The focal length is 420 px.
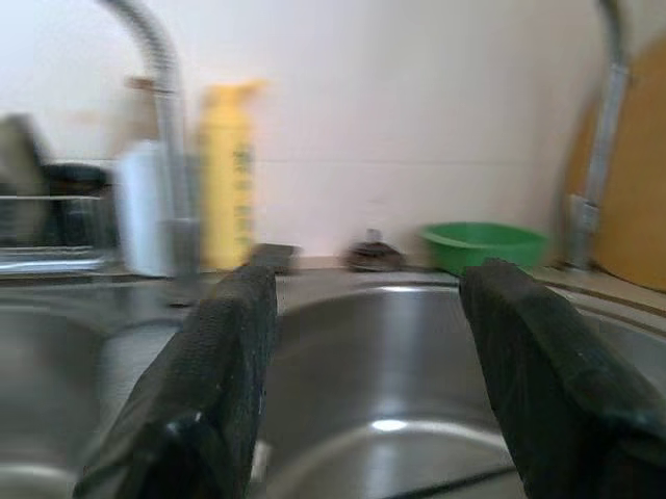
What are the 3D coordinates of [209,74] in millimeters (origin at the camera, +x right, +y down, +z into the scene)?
(-130, -178, 441)

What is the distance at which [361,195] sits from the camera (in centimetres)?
52.2

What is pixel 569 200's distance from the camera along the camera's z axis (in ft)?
1.844

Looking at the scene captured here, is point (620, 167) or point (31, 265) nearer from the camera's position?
point (31, 265)

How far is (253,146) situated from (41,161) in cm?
19.9

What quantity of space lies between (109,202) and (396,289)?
0.978 ft

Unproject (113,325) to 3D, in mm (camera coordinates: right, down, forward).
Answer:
(-171, 64, 328)

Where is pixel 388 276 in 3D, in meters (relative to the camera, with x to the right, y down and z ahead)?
(0.061, 0.036, 0.471)

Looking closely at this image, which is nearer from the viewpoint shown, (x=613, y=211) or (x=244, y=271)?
(x=244, y=271)

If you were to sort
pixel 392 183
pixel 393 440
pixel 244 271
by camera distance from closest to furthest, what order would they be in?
pixel 244 271 → pixel 393 440 → pixel 392 183

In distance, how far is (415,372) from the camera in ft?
1.473

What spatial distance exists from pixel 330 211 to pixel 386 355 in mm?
183

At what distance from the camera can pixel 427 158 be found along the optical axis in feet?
1.755

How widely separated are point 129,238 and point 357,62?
313mm

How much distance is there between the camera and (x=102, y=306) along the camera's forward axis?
14.16 inches

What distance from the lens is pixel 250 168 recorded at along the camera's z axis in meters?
0.470

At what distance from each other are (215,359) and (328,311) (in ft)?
1.163

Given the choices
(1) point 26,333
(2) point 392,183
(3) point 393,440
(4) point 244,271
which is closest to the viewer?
(4) point 244,271

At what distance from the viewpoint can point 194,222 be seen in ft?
1.198

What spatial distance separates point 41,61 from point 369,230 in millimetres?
386

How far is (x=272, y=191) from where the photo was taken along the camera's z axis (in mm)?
490

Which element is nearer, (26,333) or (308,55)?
(26,333)

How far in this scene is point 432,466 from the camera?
418 mm
